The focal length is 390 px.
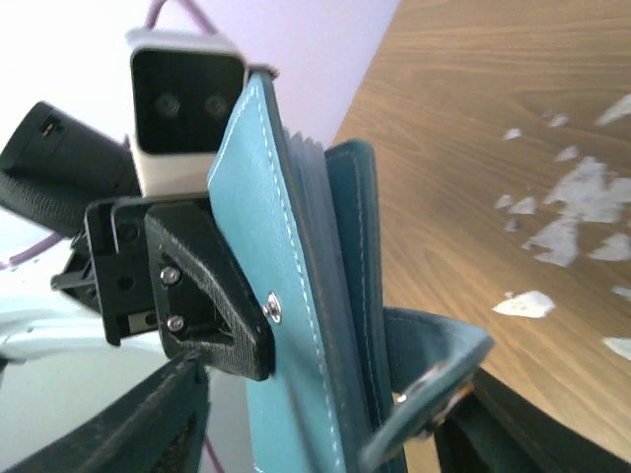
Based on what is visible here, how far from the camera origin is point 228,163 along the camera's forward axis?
0.376ft

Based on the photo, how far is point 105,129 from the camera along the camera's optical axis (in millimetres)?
557

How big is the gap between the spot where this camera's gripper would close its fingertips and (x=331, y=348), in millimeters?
20

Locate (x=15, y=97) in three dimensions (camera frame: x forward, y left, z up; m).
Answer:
(0.516, 0.408, 0.191)

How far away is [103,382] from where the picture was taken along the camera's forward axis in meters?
0.761

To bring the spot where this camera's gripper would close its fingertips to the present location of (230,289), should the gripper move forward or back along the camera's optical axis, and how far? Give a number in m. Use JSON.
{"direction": "forward", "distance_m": 0.022}

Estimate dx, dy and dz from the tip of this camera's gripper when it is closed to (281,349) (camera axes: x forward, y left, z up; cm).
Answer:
(0.5, 1.0, 0.4)

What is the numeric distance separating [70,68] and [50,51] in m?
0.028

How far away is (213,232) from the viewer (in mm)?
138

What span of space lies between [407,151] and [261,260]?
0.322 meters

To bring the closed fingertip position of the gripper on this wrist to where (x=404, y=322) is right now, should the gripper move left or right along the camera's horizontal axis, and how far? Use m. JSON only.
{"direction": "right", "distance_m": 0.019}

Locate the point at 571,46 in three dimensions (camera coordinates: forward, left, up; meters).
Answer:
(0.249, -0.166, 0.125)

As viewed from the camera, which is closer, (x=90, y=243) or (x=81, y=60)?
(x=90, y=243)

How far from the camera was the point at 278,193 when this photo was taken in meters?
0.085

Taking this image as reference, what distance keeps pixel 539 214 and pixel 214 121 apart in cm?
19.4

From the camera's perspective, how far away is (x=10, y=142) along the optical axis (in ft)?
0.640

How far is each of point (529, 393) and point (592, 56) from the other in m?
0.203

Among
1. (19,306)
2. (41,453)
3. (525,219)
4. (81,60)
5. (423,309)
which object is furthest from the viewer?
(81,60)

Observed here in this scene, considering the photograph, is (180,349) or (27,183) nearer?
(180,349)

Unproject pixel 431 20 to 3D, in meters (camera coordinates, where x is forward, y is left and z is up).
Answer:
(0.436, -0.131, 0.249)

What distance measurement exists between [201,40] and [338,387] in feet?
0.430

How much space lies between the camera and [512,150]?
267mm

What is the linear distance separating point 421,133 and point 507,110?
0.340 ft

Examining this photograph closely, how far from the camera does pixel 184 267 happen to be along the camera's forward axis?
135 mm

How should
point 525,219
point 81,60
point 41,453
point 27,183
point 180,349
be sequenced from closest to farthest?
1. point 41,453
2. point 180,349
3. point 27,183
4. point 525,219
5. point 81,60

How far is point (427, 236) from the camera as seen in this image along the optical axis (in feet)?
1.051

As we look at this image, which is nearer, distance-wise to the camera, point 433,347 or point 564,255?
point 433,347
